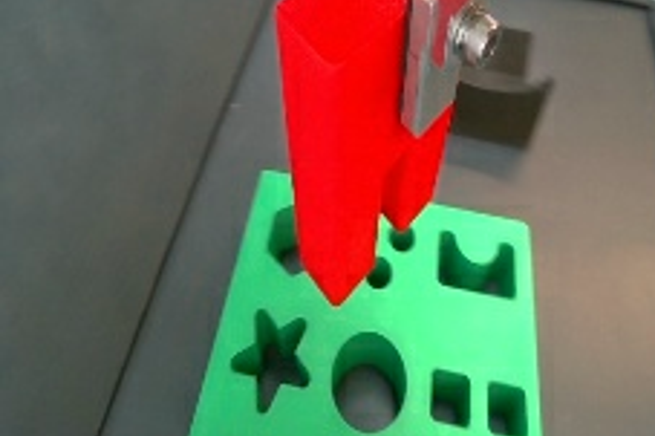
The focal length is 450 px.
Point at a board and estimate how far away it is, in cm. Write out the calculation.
Pixel: (437, 368)
Edges: (216, 334), (538, 400)
Size in pixels = √((538 - 216)² + (400 - 334)²) = 329 px
True size ≈ 23.0 cm
Depth = focal length × true size / size in pixels = 450 × 23.0 / 329 = 31.5 cm
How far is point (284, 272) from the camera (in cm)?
34.9
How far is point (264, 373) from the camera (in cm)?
35.6
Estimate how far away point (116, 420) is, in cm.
34.1
